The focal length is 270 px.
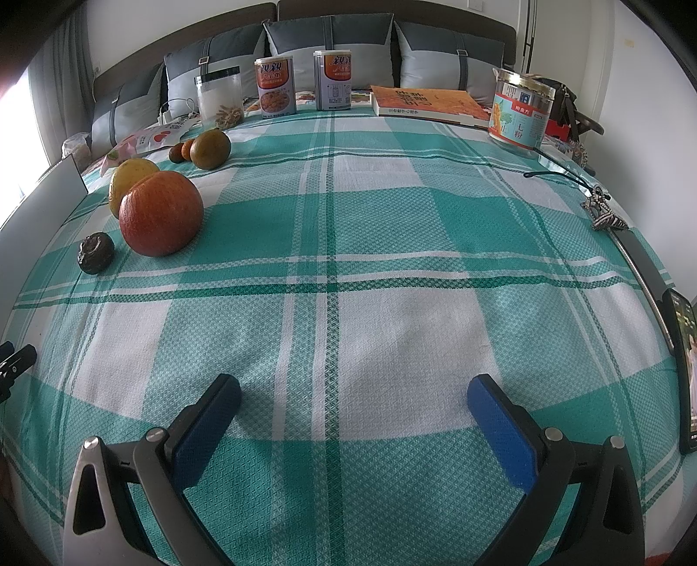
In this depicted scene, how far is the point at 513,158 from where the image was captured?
274mm

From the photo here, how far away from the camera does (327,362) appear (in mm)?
115

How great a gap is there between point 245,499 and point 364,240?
0.497ft

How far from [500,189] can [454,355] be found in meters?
0.18

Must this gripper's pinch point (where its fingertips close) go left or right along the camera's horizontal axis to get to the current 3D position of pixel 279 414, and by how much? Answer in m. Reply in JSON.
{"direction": "left", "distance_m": 0.031}

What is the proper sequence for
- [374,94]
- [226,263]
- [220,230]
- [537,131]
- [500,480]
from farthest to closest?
[374,94] > [537,131] > [220,230] > [226,263] > [500,480]

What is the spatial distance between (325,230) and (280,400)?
11.0 centimetres

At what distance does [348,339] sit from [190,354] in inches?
3.19

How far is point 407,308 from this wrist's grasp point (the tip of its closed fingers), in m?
0.04

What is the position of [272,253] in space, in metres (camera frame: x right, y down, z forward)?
(-0.049, -0.028, 0.158)

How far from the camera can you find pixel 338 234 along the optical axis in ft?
0.55

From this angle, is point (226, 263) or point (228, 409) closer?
point (228, 409)

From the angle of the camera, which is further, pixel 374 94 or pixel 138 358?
pixel 374 94

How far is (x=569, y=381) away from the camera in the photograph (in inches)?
4.01

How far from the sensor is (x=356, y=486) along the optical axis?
0.08m

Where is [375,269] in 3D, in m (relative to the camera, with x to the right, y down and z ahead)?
(0.013, -0.017, 0.149)

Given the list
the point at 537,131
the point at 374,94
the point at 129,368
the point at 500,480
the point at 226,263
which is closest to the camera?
the point at 500,480

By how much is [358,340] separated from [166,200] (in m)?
0.15

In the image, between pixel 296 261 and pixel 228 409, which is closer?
pixel 228 409

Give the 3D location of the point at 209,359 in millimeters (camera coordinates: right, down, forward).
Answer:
(-69, 29, 115)

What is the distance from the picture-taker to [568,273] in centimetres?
14.8

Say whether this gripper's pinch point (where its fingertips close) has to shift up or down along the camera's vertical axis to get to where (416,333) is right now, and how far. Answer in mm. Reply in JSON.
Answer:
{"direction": "up", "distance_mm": 21}

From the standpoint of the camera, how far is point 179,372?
0.360ft

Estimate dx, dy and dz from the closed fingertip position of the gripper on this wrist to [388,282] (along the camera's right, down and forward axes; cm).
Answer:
(1.8, -4.5, 1.3)

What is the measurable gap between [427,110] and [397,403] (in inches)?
16.96

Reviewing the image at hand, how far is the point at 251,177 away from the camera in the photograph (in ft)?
0.73

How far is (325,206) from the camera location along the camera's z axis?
0.19 m
